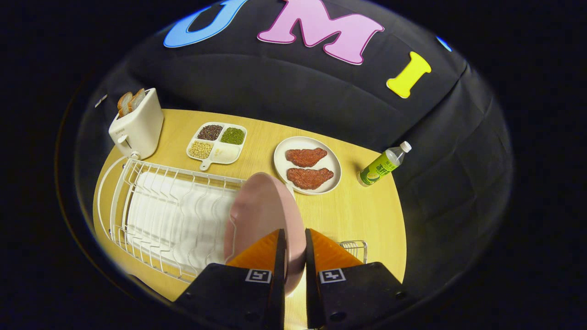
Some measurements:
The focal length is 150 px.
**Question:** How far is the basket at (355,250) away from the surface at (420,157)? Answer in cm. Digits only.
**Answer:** 73.1

